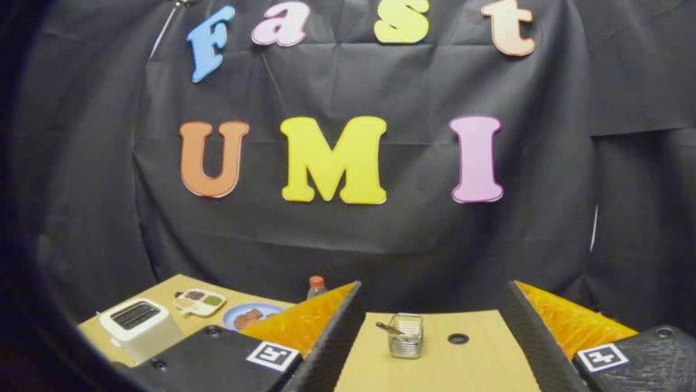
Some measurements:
Looking at the surface at <398, 244> and the surface at <496, 367>, the camera sits closer to the surface at <496, 367>.
Measured point to point, the surface at <310, 19> and the surface at <496, 367> are 135 cm apart.
For the surface at <236, 83> versus the surface at <603, 304>, the deeper object is the surface at <236, 83>.
From the camera's viewpoint, the closer of the surface at <510, 49> and the surface at <310, 19> is the surface at <510, 49>.
The distance separating the surface at <310, 61> and the surface at <398, 244> is roughly 76 cm.
From where the picture was taken, the surface at <310, 61> is about 91 cm away.
